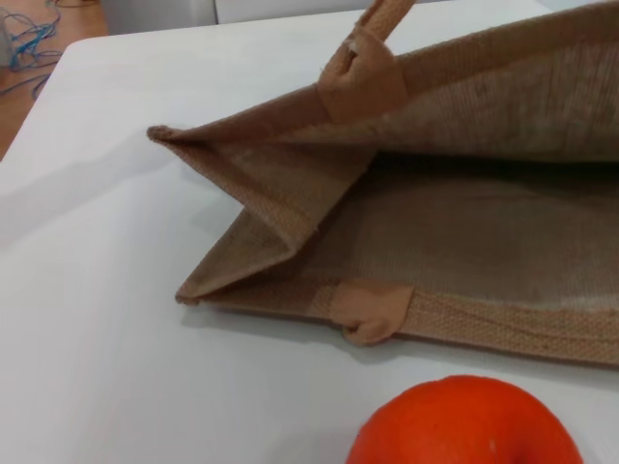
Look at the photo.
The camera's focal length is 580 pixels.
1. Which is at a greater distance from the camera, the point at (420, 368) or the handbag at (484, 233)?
The handbag at (484, 233).
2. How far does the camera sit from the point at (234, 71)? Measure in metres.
0.622 metres.
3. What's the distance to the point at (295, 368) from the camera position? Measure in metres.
0.285 metres.
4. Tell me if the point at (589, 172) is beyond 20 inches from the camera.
Nope.
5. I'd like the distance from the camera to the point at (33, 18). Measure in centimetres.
342.4 centimetres.
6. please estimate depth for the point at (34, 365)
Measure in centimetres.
29.8 centimetres.
